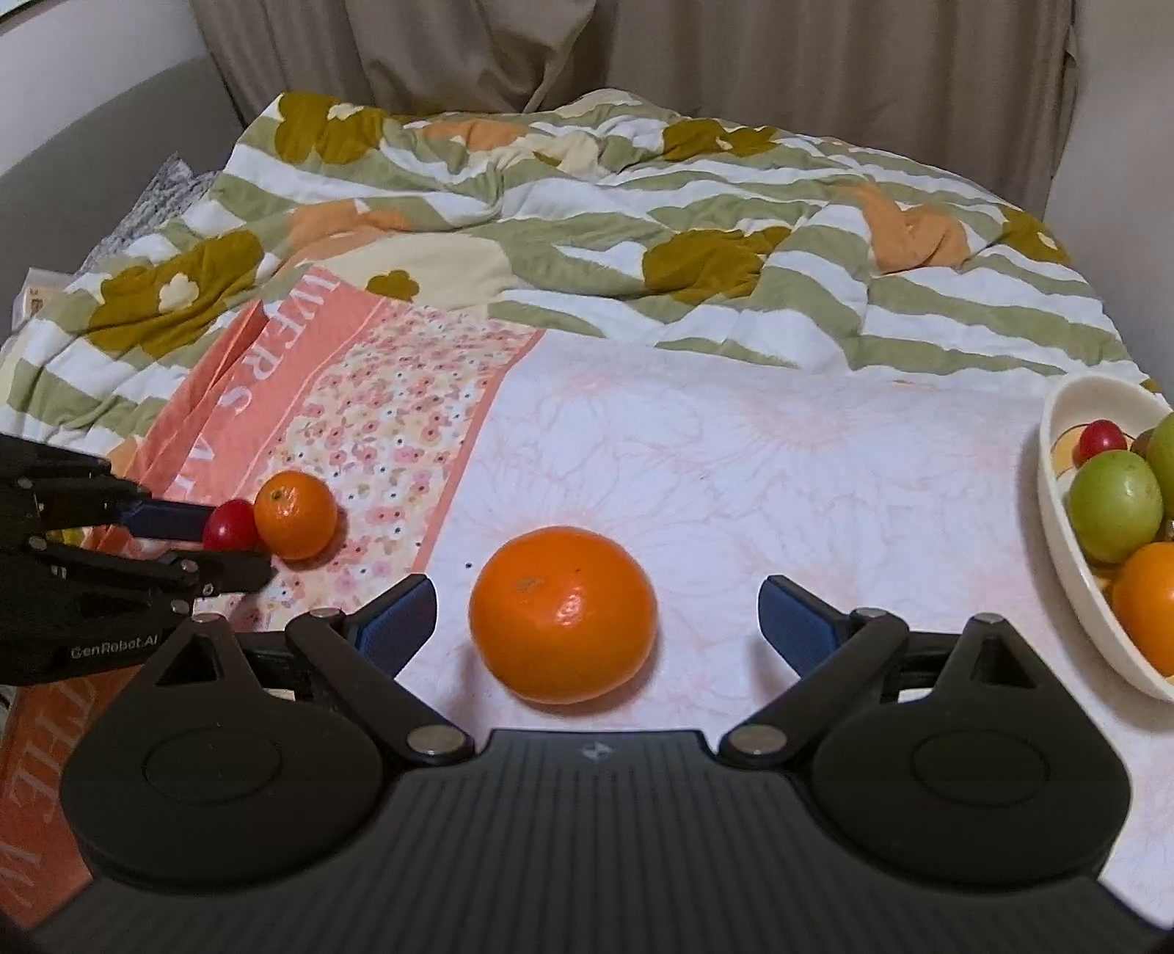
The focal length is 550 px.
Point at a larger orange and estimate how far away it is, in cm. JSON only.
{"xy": [562, 613], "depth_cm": 15.2}
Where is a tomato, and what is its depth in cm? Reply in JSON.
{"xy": [230, 525], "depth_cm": 19.2}
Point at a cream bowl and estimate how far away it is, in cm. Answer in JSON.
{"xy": [1057, 529], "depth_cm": 16.3}
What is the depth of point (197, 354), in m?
0.609
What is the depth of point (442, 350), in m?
0.300
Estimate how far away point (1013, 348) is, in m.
0.534
